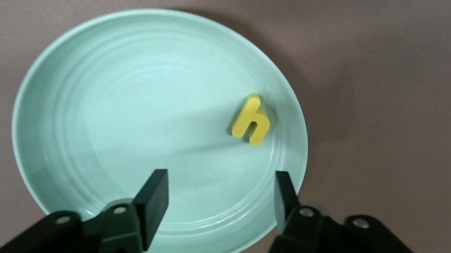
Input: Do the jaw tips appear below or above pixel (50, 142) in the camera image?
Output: below
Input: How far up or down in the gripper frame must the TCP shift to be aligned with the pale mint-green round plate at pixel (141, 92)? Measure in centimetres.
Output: 5.3 cm up
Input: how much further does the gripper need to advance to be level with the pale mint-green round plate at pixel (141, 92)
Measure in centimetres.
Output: 4.6 cm
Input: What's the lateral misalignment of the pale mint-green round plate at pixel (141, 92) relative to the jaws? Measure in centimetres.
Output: 6.0 cm to the left
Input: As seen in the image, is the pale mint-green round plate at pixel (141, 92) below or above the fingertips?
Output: above
